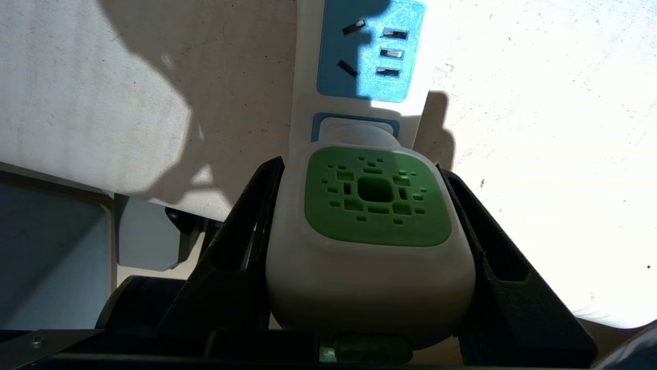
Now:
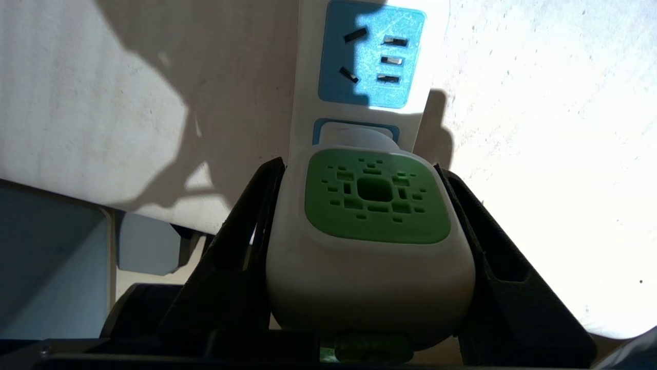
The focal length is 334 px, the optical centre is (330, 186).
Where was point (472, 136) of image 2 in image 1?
[471, 109]
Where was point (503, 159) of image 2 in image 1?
[503, 134]
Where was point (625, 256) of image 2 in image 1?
[632, 239]
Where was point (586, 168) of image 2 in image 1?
[591, 144]
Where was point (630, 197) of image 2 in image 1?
[638, 175]
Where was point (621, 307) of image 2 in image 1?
[627, 294]
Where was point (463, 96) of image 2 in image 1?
[461, 66]
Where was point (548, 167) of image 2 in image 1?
[552, 143]
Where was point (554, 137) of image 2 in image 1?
[558, 110]
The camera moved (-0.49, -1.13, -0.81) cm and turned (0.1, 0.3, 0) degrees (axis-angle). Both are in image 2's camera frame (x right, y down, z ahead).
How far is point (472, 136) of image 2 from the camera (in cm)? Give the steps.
Match in image 1: (471, 109)
Lens distortion: small
Without the rotation = (471, 109) rotated by (-0.1, -0.3, 0) degrees = (469, 110)
Parallax in y = 110 - 136 = -26 px
Pixels from centre = 110 - 186 = -76 px
Depth = (focal length * move down - pixels from centre * move ahead) / parallax = (334 * (-1.13) - (-76) * (-0.81)) / (-26) = (-377.42 - 61.56) / (-26) = -438.98 / (-26) = 16.9 cm
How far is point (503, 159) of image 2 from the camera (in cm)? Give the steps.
Match in image 1: (503, 134)
Lens distortion: small
Without the rotation = (503, 134) rotated by (-0.1, -0.3, 0) degrees = (501, 135)
Parallax in y = 135 - 159 = -24 px
Pixels from centre = 135 - 186 = -51 px
Depth = (focal length * move down - pixels from centre * move ahead) / parallax = (334 * (-1.13) - (-51) * (-0.81)) / (-24) = (-377.42 - 41.31) / (-24) = -418.73 / (-24) = 17.4 cm
